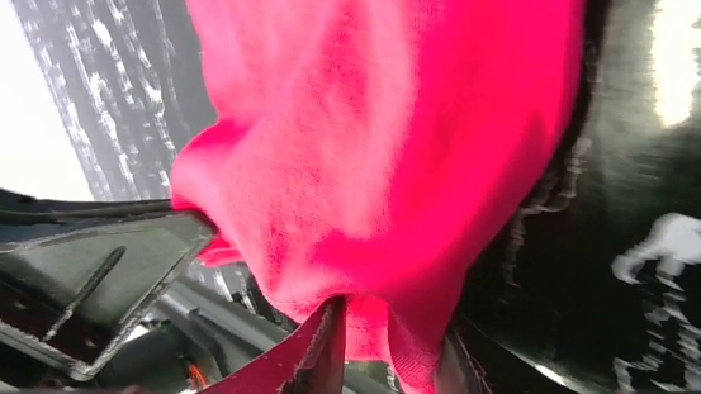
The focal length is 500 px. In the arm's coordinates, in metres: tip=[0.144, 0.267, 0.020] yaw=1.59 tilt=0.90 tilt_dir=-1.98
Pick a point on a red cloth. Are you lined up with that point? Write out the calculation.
Red cloth: pixel (391, 74)
Where the gripper would land if lowered vertically: (388, 309)
Offset right in the image: about 0.007 m
Offset up in the image: about 0.071 m
Image right, in the arm's axes = (cos(yaw), sin(yaw)) = (cos(1.59), sin(1.59)) = (-0.019, 1.000)
Image up, in the arm's axes = (-sin(yaw), cos(yaw)) = (-1.000, -0.019)
Move = offset right * image right + offset up * image up = 0.007 * (-0.019, 1.000) + 0.071 * (-1.000, -0.019) = (-0.071, 0.006) m
Target = tip + move = (0.144, 0.267) + (-0.071, 0.006) = (0.073, 0.273) m
Length of the move = sqrt((-0.071)^2 + 0.006^2) = 0.071 m
Lined up (within 0.02 m)? 0.071 >= 0.02, so no
